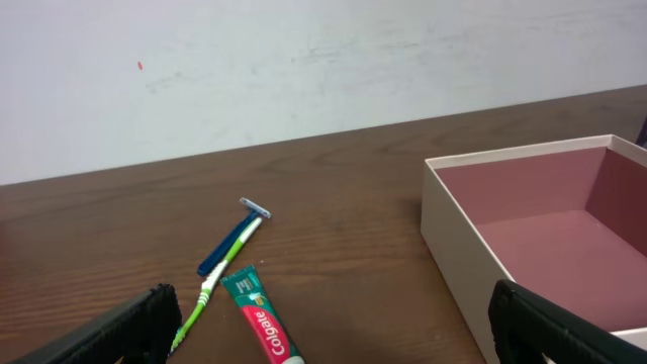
Question: Which way should the gripper drift, left or right, to steer clear of the green toothbrush at 209,282?
Answer: Right.

Question: Would panning the wrist camera slightly left bring the green toothbrush at 209,282 nearer the image centre?
Answer: Yes.

